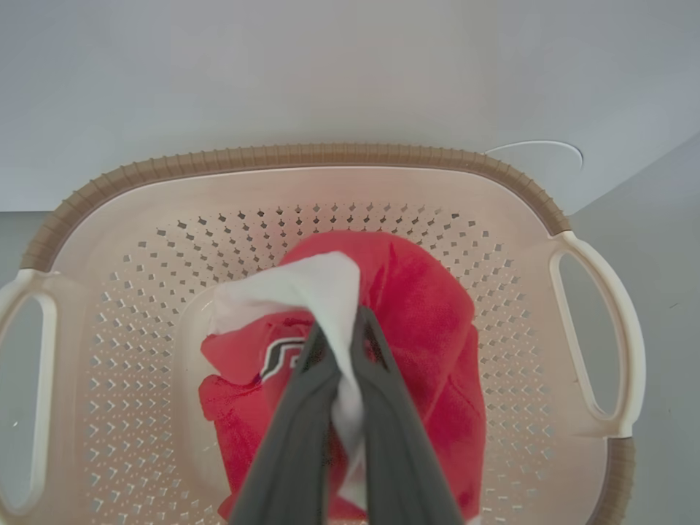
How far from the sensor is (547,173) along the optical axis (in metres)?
0.291

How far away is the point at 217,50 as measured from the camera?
0.169 meters

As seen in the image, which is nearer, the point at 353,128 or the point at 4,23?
the point at 4,23

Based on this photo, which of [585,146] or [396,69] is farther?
[585,146]

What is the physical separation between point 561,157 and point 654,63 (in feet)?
0.290

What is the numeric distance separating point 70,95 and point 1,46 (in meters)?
0.033

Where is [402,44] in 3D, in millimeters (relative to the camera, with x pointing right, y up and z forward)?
(25, 104, 172)

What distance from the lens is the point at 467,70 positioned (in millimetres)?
189

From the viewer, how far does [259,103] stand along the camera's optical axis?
202mm

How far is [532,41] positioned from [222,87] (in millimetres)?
158

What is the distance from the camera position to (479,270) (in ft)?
0.767

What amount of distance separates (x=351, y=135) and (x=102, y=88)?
0.450ft

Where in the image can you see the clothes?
(429, 313)

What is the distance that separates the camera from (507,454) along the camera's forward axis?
200 mm

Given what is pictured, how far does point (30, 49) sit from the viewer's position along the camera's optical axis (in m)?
0.160

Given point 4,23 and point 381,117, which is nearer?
point 4,23

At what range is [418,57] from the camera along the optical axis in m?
0.180

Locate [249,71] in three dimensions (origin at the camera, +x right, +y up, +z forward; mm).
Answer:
(-50, 95, 182)
